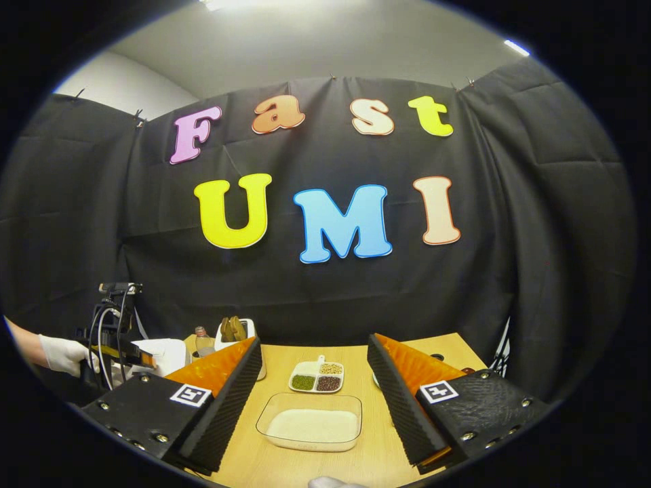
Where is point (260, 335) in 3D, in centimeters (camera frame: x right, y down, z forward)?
(-26.6, 42.7, 80.3)

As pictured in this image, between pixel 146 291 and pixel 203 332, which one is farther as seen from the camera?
pixel 146 291

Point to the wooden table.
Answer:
(277,468)

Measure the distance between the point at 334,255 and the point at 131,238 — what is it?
37.79 inches

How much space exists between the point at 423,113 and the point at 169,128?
1241 mm

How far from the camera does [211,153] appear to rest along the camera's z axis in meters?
0.748

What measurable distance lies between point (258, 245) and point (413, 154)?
2.463ft

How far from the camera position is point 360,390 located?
0.464m

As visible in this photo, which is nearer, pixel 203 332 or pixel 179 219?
pixel 203 332

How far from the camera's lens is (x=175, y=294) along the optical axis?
0.775 metres

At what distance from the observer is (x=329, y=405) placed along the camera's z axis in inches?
16.04

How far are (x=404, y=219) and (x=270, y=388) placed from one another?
0.792 m

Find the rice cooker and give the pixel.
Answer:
(162, 355)

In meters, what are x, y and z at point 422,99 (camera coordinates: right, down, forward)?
(0.505, -0.832, 0.794)

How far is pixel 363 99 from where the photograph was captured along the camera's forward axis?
2.578ft

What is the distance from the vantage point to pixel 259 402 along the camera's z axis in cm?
41.5

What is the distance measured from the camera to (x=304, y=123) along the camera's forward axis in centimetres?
77.0

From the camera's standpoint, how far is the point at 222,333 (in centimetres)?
52.8
